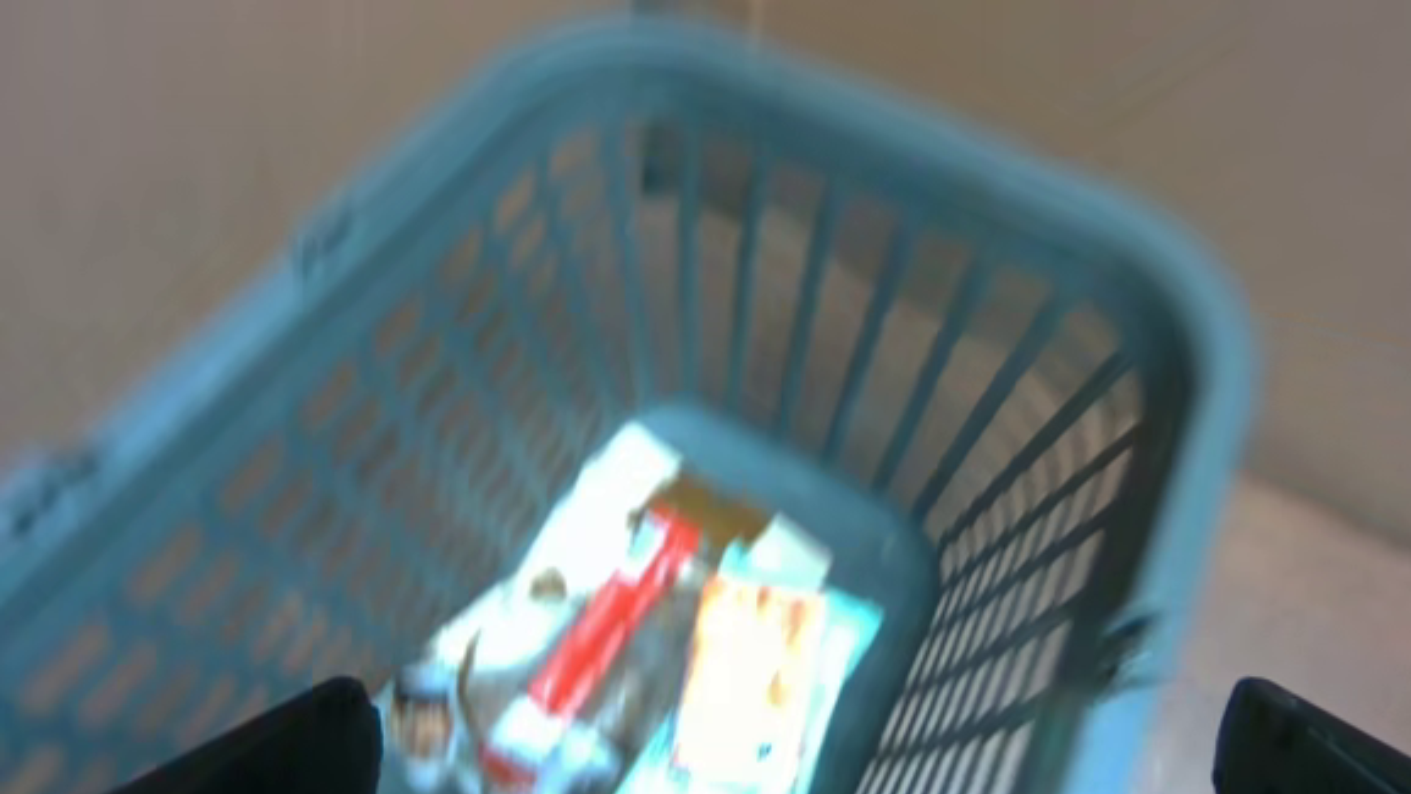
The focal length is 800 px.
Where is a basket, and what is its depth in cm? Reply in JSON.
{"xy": [687, 243], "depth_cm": 40.1}
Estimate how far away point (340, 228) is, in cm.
26.4
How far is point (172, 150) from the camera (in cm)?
31.6
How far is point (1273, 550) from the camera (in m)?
0.55
